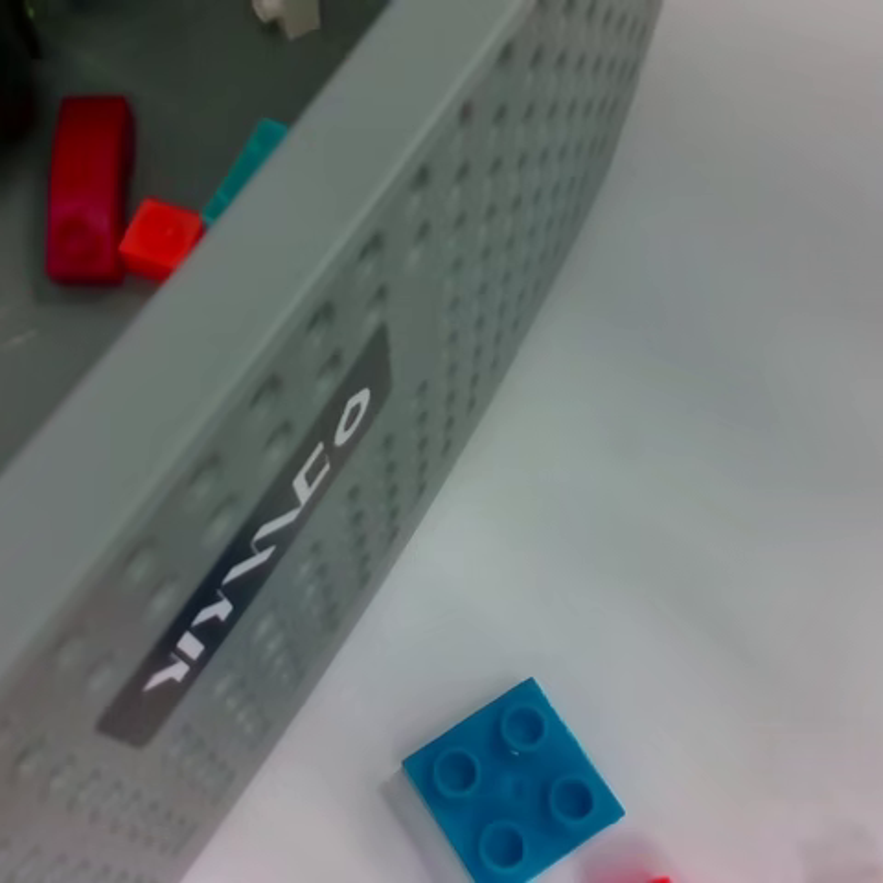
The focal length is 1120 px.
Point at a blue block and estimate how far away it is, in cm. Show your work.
Pixel: (512, 791)
Opposite edges: (446, 833), (578, 745)
Size in the image = √((578 - 446)² + (833 - 745)²) = 159 px
True size ≈ 3.0 cm
Distance from the camera = focal length × true size / size in the image = 1120 × 3.0 / 159 = 21.1 cm
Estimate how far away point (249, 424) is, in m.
0.11
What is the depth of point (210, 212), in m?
0.26
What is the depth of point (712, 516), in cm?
24.4
